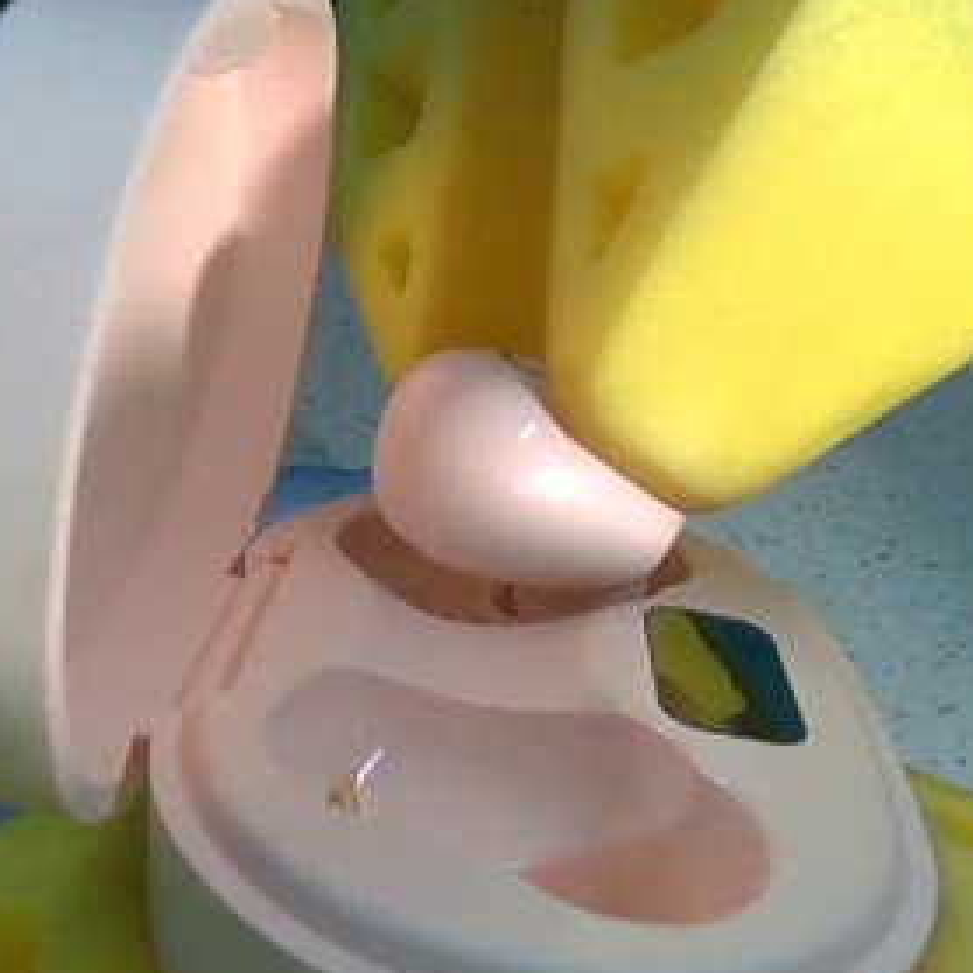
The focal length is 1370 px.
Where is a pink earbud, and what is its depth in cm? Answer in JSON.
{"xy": [484, 484], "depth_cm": 8.0}
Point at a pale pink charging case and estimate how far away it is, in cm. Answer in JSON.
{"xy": [498, 929], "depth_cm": 5.4}
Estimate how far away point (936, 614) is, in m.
0.425
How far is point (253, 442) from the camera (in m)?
0.097
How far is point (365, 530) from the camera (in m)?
0.090
